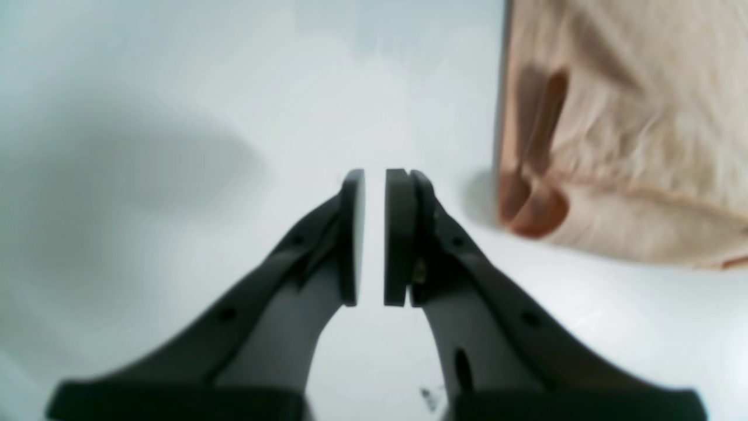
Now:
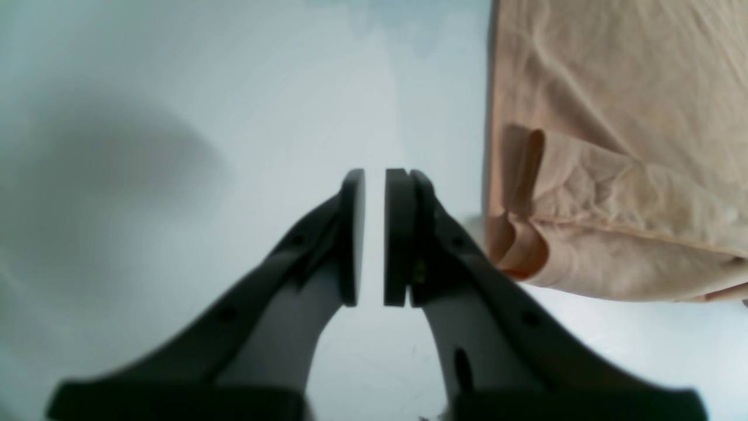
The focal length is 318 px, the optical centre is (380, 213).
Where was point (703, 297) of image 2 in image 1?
[721, 265]
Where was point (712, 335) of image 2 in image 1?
[730, 303]
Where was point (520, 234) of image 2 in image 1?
[535, 190]
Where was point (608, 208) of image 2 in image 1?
[633, 163]
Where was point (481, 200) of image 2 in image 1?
[492, 151]
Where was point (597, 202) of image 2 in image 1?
[621, 156]
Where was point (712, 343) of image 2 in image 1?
[728, 311]
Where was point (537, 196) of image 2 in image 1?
[556, 148]
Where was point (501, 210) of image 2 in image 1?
[515, 163]
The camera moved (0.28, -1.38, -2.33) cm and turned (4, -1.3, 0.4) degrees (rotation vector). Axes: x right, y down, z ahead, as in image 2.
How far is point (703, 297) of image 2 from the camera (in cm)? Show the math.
In image 1: (721, 265)
Lens distortion: too large to triangulate
Depth ≈ 22.0 cm
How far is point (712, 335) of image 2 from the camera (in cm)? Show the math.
In image 1: (730, 303)
Lens distortion: too large to triangulate
Depth ≈ 21.9 cm
